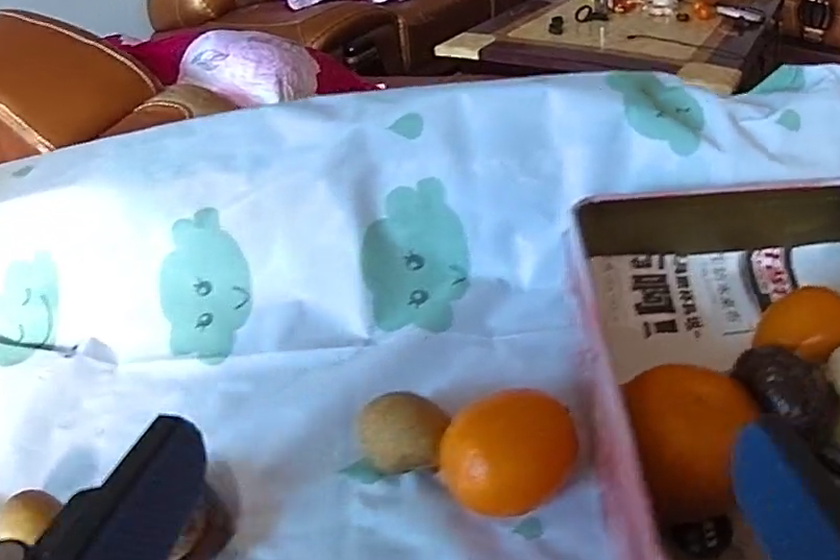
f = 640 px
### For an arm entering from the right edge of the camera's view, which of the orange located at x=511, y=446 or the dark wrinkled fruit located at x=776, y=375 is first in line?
The dark wrinkled fruit.

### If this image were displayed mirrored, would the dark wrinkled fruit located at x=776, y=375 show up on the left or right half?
Left.

